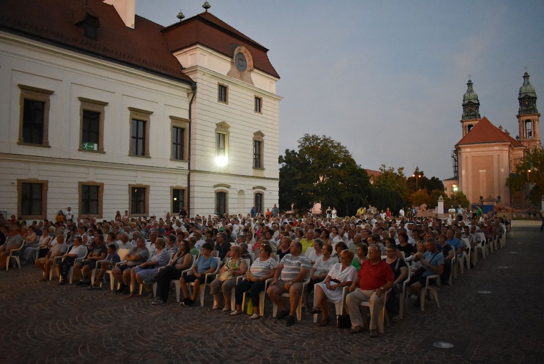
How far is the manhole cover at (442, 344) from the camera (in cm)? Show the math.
Endpoints: (432, 344), (454, 346)
True size: about 28.8 cm
Apparent size = sqrt((454 - 432)^2 + (346 - 344)^2) = 22 px
Focal length: about 400 px
Depth = focal length * true size / apparent size = 400 * 28.8 / 22 = 523.6 cm
